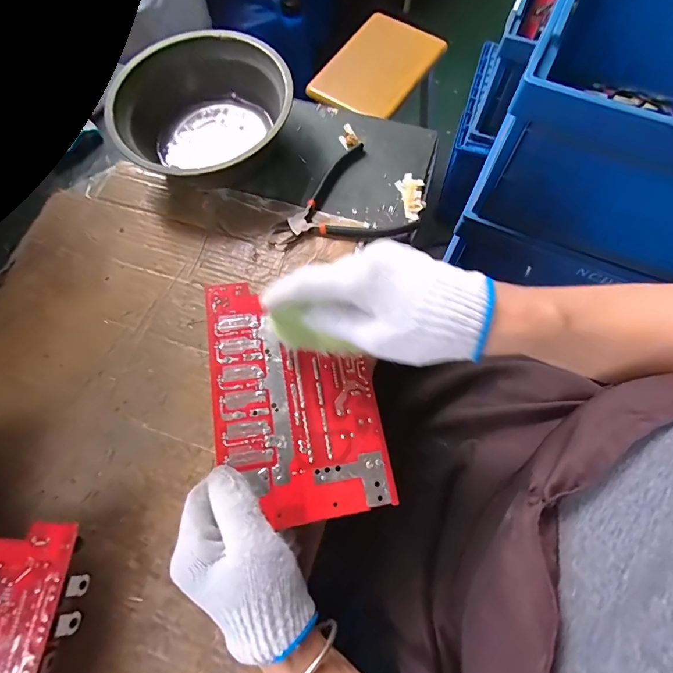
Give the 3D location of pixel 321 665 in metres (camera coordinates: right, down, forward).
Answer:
(-0.010, 0.217, 0.251)

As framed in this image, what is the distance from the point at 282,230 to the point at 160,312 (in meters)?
0.151

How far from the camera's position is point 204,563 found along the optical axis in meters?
0.240

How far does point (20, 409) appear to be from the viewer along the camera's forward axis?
35.3 centimetres

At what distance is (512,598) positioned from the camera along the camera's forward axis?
202 millimetres

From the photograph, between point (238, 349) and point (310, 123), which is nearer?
point (238, 349)

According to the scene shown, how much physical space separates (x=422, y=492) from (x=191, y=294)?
32.0cm

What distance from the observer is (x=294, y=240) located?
400 mm

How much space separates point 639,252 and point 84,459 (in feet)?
2.335

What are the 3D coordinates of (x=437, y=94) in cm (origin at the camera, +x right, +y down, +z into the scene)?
(38.3, -92.2, 146.0)

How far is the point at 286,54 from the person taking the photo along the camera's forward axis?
1205mm

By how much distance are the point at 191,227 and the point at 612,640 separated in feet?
1.453

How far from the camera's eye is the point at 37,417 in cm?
35.2

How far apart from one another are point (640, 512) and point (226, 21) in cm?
149.8

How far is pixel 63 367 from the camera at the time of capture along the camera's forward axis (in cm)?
36.8

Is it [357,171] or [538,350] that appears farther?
[357,171]

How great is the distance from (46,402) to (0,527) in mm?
105

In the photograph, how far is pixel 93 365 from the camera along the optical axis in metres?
0.368

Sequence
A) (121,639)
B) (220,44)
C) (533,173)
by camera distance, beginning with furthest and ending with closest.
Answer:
(533,173) → (220,44) → (121,639)

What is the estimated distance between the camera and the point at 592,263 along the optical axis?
0.585 m

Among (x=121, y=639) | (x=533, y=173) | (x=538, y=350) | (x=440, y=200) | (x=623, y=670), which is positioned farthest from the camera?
(x=440, y=200)

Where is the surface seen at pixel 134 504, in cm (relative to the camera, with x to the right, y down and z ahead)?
(-17.4, 14.5, 32.7)

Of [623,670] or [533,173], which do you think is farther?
[533,173]
